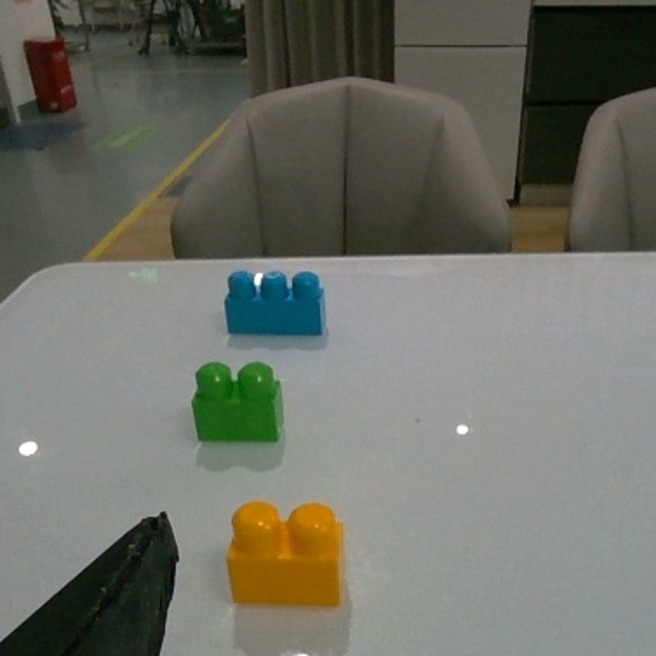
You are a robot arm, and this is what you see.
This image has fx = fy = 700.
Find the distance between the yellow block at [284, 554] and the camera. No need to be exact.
around 38cm
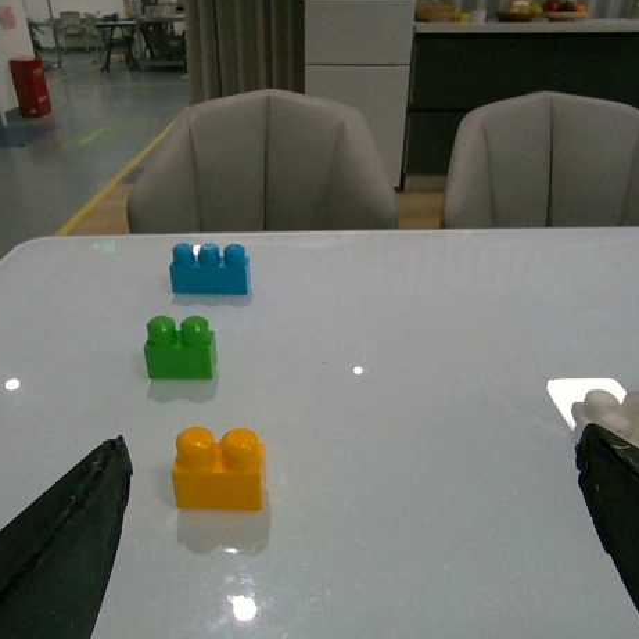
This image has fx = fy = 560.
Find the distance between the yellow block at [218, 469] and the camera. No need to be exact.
around 39cm
